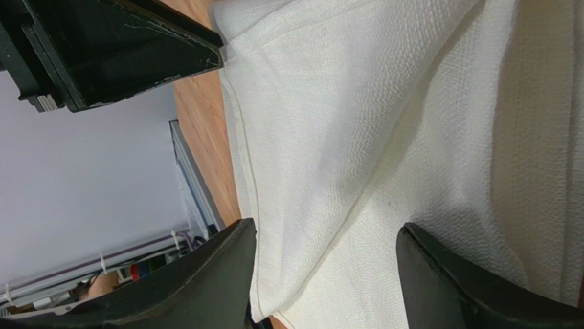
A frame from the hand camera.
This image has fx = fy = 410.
### I want the depth gap: how far behind point (x=205, y=36) is point (x=188, y=13)?
124 millimetres

### What's the depth to point (x=1, y=201)?
675 millimetres

### distance from point (x=188, y=13) to point (x=532, y=70)?
348 millimetres

### How far away from the viewer does point (x=174, y=58) sit?
247 millimetres

